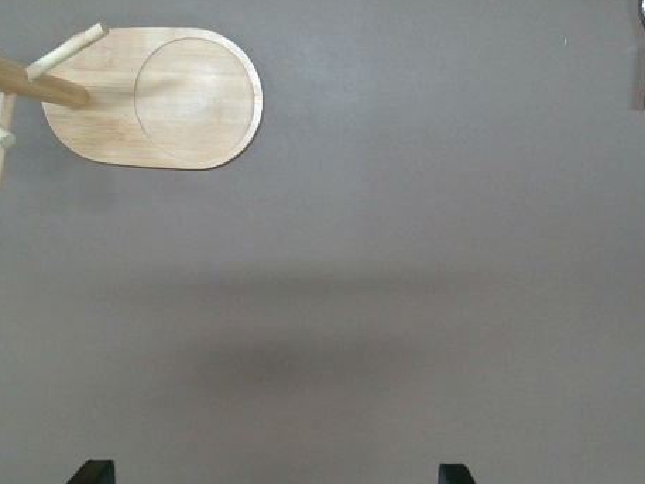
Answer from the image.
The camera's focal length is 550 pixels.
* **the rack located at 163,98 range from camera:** 55.3 cm
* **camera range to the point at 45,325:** 59.2 cm
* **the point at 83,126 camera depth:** 55.4 cm
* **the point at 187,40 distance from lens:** 54.4 cm
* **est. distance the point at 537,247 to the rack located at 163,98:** 42.1 cm
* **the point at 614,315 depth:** 60.6 cm
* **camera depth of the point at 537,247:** 59.2 cm
